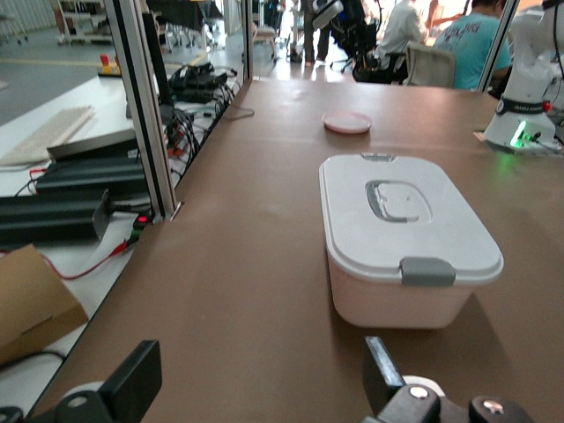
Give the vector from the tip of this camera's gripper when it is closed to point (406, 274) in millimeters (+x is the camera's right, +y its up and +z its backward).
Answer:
(159, -10, -250)

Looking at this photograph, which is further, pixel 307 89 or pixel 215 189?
pixel 307 89

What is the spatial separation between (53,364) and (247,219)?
1.387 feet

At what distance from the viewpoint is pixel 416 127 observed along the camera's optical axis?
49.35 inches

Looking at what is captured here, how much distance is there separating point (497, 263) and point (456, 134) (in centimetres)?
91.1

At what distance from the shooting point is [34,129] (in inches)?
45.03

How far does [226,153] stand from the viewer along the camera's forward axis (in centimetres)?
103.3

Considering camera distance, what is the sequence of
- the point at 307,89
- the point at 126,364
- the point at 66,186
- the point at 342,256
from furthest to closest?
the point at 307,89 > the point at 66,186 > the point at 342,256 > the point at 126,364

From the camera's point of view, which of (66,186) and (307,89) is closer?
(66,186)

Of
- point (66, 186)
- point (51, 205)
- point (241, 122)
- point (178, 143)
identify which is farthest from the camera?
point (241, 122)

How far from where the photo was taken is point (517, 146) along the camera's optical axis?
108.6 centimetres

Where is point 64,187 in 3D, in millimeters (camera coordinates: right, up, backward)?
(-499, 64, -769)

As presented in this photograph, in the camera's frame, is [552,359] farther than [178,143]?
No

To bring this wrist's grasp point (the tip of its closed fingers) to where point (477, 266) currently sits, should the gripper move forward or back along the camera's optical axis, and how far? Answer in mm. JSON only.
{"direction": "forward", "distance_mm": 261}

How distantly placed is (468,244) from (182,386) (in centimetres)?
42.9

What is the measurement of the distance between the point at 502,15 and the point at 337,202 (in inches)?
64.07

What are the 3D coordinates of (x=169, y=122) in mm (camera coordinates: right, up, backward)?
(-350, 280, -1033)

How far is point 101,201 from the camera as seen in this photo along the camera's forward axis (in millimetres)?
707

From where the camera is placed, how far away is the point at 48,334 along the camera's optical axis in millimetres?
481

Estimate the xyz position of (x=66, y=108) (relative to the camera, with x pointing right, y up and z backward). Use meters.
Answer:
(-0.834, 0.407, -1.293)

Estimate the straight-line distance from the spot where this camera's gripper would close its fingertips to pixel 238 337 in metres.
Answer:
0.38

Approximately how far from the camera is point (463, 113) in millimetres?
1399

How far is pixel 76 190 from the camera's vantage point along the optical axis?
0.77 m

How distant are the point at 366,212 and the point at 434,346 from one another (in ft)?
0.74

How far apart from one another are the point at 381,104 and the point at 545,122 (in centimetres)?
60.5

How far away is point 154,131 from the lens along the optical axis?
624 mm

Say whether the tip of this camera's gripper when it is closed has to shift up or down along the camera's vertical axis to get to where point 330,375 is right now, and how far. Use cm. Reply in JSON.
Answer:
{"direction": "down", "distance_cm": 15.9}
